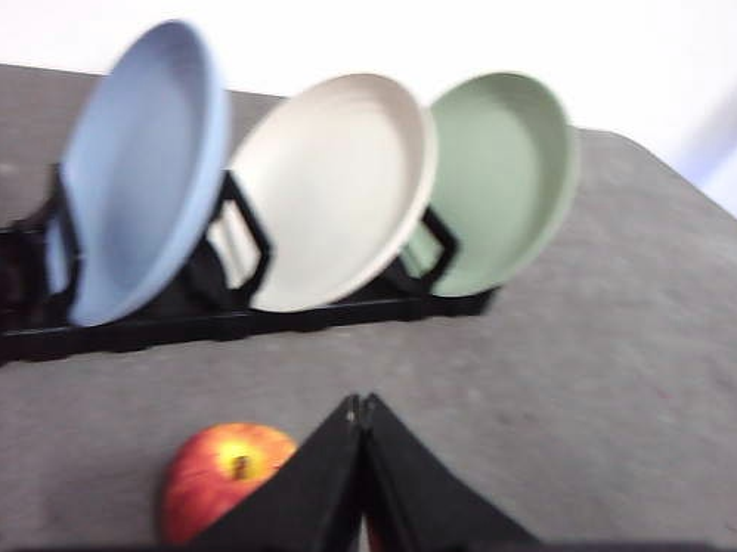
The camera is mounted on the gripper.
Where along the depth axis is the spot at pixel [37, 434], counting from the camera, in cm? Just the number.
37.9

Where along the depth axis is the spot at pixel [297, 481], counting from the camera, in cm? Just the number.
9.4

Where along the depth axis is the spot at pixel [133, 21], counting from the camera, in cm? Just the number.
71.8

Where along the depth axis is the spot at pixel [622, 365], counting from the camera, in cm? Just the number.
61.8

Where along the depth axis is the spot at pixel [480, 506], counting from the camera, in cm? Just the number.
8.8

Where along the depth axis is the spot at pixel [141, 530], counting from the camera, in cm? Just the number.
35.6

